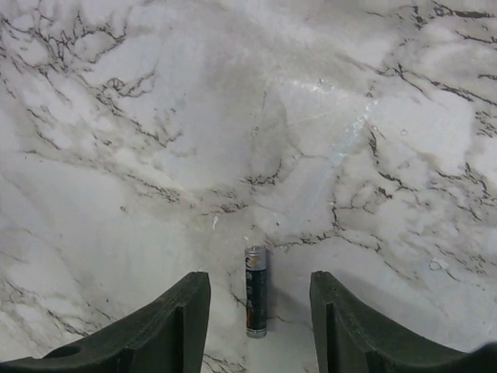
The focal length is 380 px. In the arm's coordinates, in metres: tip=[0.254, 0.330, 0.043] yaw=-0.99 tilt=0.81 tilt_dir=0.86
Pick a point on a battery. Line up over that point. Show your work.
Battery: at (254, 253)
Going straight down, the gripper lands at: (278, 267)
Offset right in the picture ≈ -0.010 m
Offset up in the picture ≈ 0.007 m
Picture right, in the arm's axes = (cos(yaw), sin(yaw)) = (cos(-0.99), sin(-0.99)) = (0.549, -0.836)
Picture up, in the arm's axes = (-sin(yaw), cos(yaw)) = (0.836, 0.549)
Move = offset right × picture right + offset up × picture up = -0.010 × (0.549, -0.836) + 0.007 × (0.836, 0.549) = (0.000, 0.012) m
Target = tip + move = (0.254, 0.330) + (0.000, 0.012) = (0.254, 0.342) m
Length of the move = √(0.000² + 0.012²) = 0.012 m
Lined up before the move (within 0.02 m)? 0.012 < 0.02, so yes
